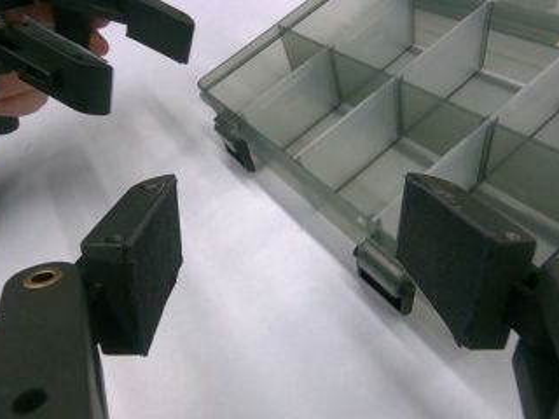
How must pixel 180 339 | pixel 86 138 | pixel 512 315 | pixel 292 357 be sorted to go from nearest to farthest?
pixel 512 315, pixel 292 357, pixel 180 339, pixel 86 138

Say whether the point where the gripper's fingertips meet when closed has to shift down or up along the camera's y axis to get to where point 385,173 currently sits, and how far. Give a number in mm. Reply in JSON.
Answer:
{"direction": "up", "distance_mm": 25}

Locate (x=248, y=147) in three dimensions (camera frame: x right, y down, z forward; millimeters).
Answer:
(-17, -35, 212)

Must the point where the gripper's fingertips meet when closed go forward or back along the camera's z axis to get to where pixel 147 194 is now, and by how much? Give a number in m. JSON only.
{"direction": "back", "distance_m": 0.037}

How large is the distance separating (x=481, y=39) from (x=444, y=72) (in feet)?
0.090

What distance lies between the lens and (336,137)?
0.177 metres

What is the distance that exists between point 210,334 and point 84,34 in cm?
18.3

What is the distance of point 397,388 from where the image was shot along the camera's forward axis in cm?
14.7

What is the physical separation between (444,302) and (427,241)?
0.046 ft

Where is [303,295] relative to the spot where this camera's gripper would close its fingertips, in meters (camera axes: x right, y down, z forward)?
(0.007, 0.034, 0.066)

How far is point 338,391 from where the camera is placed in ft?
0.497

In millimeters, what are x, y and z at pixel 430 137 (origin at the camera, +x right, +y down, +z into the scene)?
(74, -36, 190)

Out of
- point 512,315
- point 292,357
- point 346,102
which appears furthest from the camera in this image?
point 346,102

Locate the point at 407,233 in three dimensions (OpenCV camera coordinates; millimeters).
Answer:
(32, 6, 97)

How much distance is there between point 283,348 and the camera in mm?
168

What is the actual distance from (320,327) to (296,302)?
16 millimetres

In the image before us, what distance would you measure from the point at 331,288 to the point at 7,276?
0.218 m

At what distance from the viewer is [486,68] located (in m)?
0.220

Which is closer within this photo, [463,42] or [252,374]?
[252,374]

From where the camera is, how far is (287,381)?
0.159 m

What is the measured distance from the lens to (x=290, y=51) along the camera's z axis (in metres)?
0.246

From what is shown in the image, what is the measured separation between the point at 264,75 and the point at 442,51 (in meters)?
0.110

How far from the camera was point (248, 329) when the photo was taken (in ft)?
0.580

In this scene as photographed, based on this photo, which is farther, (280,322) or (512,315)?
(280,322)

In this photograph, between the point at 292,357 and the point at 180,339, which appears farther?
the point at 180,339

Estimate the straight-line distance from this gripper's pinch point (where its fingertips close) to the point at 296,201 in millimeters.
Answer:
98

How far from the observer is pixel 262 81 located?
0.827ft
